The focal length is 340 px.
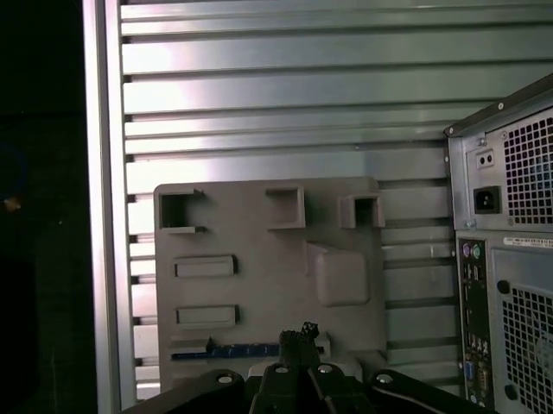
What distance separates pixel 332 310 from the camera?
0.329 m

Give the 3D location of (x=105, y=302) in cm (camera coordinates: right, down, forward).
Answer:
(-16.4, 8.8, 33.0)

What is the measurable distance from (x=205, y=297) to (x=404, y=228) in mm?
206

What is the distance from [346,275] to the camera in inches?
7.52

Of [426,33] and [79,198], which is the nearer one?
[426,33]

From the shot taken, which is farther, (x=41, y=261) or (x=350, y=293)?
(x=41, y=261)

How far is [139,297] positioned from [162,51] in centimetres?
24.5

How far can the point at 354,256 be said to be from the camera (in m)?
0.193

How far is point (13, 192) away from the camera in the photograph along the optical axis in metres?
1.135

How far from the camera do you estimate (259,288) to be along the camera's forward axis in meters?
0.326

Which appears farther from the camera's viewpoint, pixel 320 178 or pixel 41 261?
pixel 41 261

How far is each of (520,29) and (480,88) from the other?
76 mm

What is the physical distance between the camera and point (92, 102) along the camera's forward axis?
1.101 feet

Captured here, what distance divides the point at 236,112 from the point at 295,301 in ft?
0.635

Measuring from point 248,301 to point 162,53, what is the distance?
0.259 meters

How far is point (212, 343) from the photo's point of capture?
1.061 feet

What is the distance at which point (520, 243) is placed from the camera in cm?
24.4

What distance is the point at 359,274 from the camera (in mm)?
191

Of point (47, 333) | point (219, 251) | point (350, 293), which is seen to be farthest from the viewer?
point (47, 333)

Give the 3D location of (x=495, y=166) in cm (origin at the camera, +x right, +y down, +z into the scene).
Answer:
(18.8, -3.9, 28.9)

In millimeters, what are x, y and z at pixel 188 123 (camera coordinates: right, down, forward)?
(-85, -87, 338)

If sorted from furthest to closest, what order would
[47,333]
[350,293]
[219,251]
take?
[47,333], [219,251], [350,293]

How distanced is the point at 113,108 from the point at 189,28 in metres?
0.111
